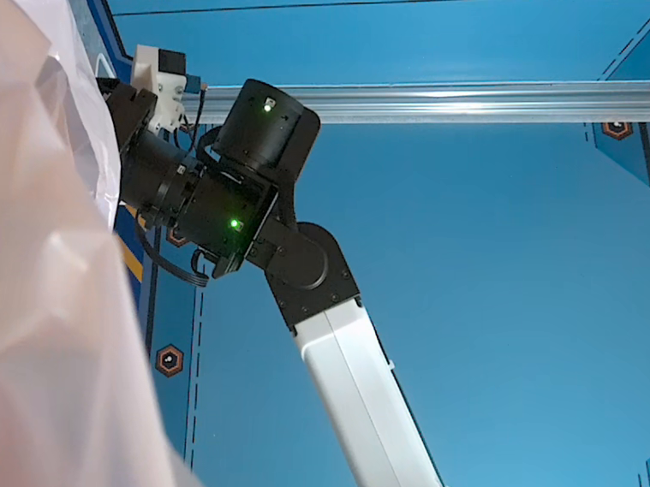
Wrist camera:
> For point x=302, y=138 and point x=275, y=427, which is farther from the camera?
Point x=275, y=427
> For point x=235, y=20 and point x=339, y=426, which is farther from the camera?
Point x=235, y=20
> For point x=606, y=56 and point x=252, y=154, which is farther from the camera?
Point x=606, y=56
